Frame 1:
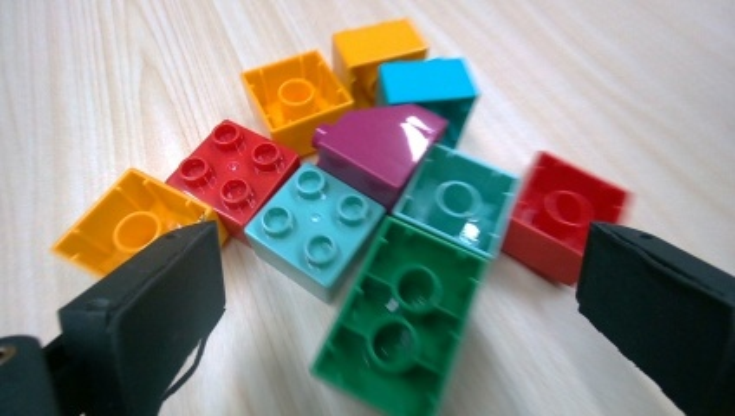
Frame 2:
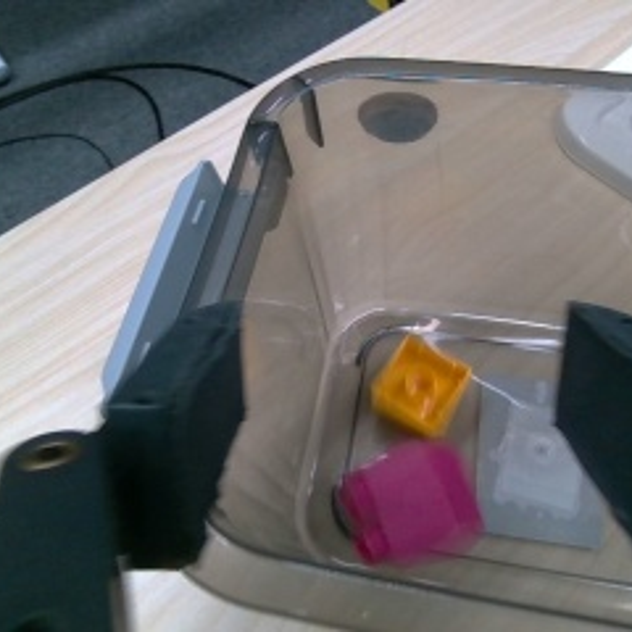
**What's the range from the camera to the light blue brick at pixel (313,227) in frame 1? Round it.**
5 in.

